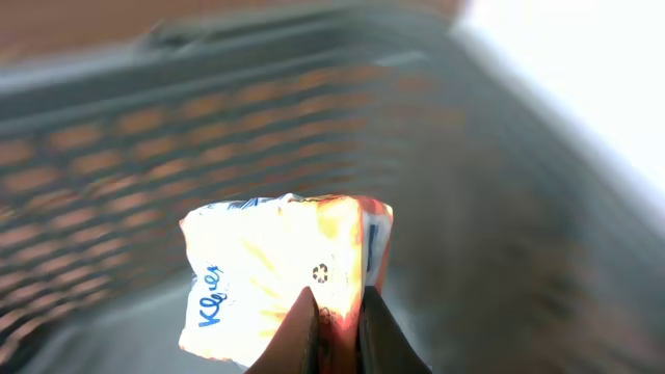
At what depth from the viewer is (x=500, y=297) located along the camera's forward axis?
35.2 centimetres

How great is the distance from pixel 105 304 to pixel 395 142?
36.5 centimetres

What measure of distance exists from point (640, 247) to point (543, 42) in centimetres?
28.0

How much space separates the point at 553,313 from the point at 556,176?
0.580 feet

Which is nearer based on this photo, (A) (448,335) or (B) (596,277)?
(A) (448,335)

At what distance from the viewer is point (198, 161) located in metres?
0.326

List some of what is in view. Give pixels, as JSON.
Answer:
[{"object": "tissue pack", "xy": [260, 264]}]

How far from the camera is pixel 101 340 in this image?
0.323 meters

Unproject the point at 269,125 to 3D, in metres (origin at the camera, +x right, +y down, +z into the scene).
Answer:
(-0.067, -0.064, 0.347)

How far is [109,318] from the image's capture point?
335 millimetres

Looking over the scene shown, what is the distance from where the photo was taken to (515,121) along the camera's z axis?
46.2 cm

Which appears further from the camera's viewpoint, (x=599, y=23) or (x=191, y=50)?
(x=599, y=23)

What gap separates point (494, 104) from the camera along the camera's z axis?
1.533ft

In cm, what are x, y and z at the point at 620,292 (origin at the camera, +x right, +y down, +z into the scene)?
(31.4, 11.5, 36.7)

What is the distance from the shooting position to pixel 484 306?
1.133ft

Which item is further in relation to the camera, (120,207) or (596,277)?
(596,277)

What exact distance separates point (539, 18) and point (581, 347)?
1.288 feet

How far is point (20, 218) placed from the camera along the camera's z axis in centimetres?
26.9
